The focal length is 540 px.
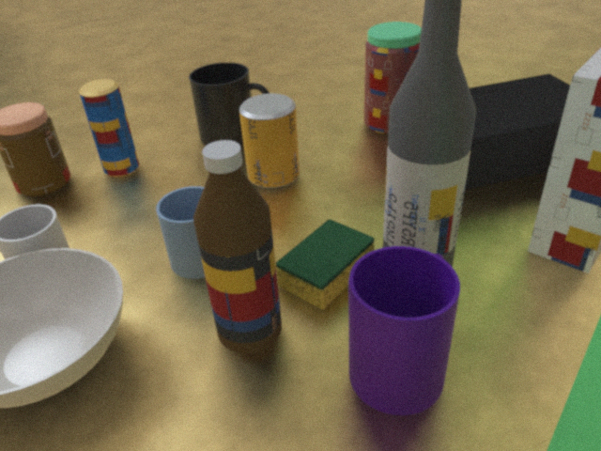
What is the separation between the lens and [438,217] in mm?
526

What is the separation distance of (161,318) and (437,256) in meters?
0.291

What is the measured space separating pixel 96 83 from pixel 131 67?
45.5cm

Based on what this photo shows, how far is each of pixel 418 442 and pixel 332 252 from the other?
211 mm

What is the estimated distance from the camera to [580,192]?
1.788 feet

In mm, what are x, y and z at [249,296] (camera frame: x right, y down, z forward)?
(-45, 62, 477)

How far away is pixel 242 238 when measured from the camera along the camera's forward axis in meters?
0.438

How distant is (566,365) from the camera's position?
494 mm

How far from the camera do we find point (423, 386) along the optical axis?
44.1 centimetres

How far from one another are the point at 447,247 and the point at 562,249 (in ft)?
0.436

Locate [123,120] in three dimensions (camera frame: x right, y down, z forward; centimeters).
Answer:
(-24.9, -14.7, 75.5)

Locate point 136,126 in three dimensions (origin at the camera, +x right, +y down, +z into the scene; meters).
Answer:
(-0.283, -0.171, 0.930)

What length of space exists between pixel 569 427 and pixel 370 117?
23.44 inches

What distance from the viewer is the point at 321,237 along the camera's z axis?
0.603 metres

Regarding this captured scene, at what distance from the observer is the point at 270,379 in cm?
49.6

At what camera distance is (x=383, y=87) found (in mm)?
805

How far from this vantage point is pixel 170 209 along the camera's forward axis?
61.4 centimetres

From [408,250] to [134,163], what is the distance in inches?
19.30
